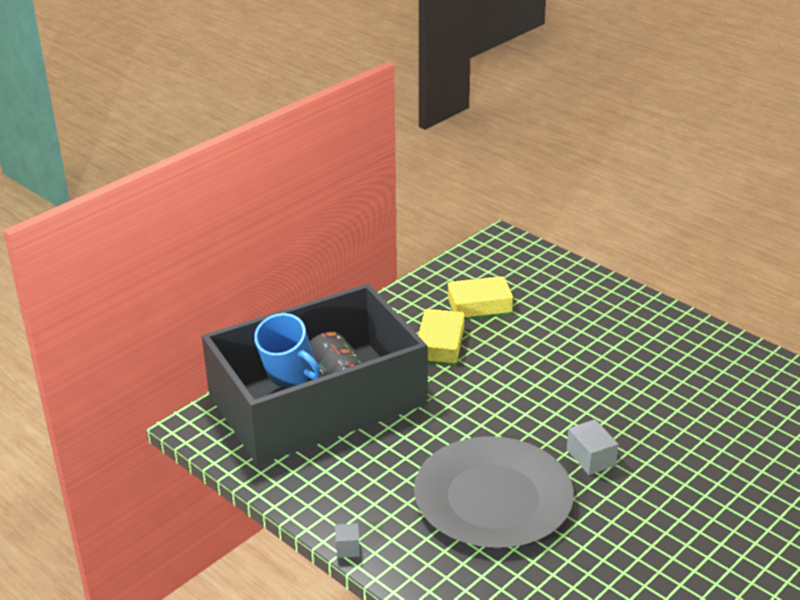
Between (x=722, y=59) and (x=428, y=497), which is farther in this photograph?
(x=722, y=59)

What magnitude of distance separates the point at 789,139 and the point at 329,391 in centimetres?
296.9

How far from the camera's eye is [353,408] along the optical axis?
1.927m

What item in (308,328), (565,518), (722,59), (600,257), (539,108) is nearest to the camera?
(565,518)

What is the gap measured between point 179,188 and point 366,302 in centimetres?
41.8

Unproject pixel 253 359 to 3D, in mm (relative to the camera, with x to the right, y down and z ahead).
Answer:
(-240, 98, 2030)

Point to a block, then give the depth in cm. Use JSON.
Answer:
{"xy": [347, 540], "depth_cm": 171.5}

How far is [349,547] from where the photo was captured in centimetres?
172.2

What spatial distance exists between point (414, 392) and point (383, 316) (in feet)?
0.478

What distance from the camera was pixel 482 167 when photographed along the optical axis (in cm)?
421.1

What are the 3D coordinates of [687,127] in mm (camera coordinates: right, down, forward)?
(1032, -619, 4442)

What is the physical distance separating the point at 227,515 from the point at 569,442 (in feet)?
3.465

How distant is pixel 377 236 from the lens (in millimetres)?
2705

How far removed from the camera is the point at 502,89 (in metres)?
4.716

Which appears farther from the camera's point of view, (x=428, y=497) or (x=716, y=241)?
(x=716, y=241)

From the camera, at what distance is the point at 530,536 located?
1741mm

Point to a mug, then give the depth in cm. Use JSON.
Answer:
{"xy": [282, 340], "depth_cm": 198.9}

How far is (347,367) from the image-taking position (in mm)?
1952

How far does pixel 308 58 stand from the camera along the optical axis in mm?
4970
